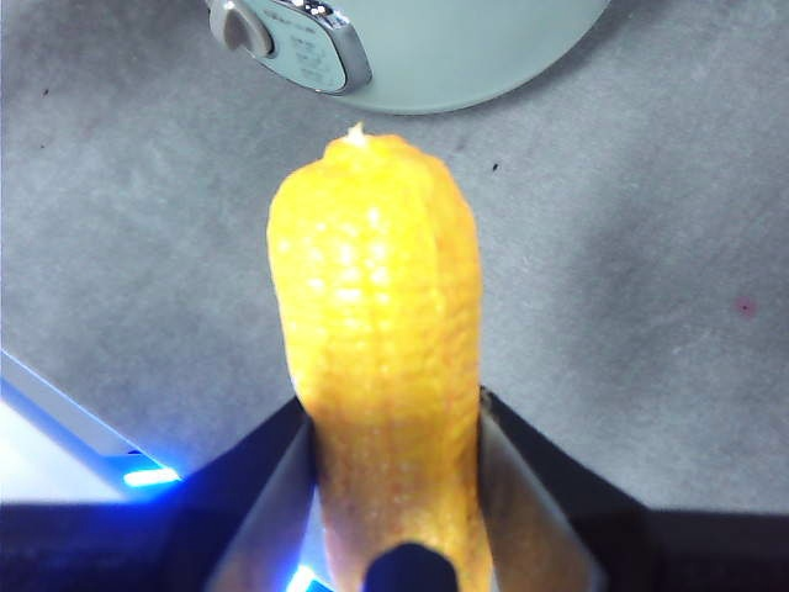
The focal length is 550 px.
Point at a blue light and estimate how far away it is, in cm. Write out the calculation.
Location: (154, 475)
Edges: (123, 480), (176, 474)
Span in the image = sqrt((176 - 123)^2 + (480 - 474)^2) = 53 px
Actual span: about 3.3 cm
Depth = focal length * actual span / span in the image = 550 * 3.3 / 53 = 34.2 cm
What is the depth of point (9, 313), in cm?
35.3
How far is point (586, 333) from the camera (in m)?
0.317
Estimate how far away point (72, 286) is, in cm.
35.2
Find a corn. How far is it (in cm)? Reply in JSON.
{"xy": [374, 255], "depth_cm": 9.3}
